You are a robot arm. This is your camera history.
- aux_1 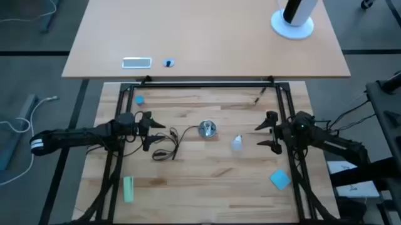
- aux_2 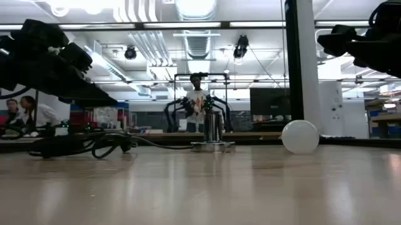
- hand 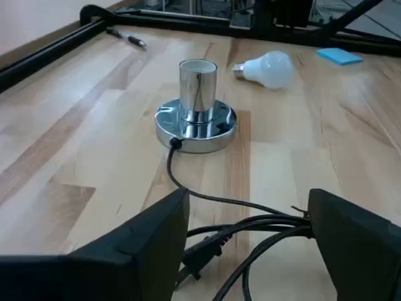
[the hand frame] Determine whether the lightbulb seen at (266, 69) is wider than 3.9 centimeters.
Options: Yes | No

Yes

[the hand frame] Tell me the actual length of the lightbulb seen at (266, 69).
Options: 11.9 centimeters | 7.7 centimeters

7.7 centimeters

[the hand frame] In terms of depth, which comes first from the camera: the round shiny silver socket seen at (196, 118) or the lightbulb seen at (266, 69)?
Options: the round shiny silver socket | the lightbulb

the round shiny silver socket

